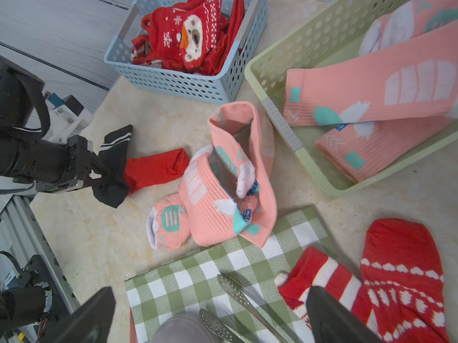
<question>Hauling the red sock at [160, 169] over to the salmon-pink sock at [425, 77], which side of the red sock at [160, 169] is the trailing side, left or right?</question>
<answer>Left</answer>
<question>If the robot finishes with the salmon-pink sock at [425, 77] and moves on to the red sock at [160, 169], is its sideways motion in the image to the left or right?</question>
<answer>Left</answer>
